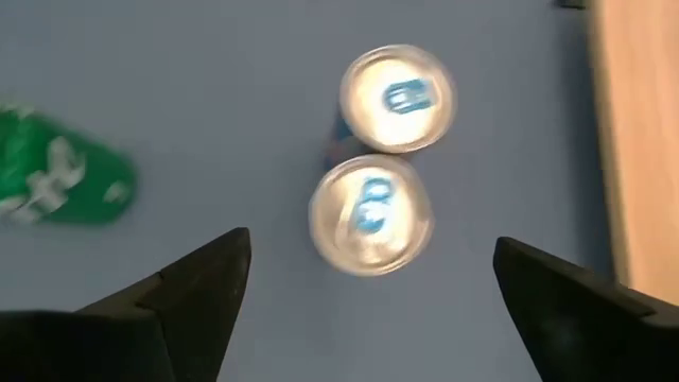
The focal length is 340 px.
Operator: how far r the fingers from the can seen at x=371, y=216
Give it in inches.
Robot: It measures 1.5 inches.
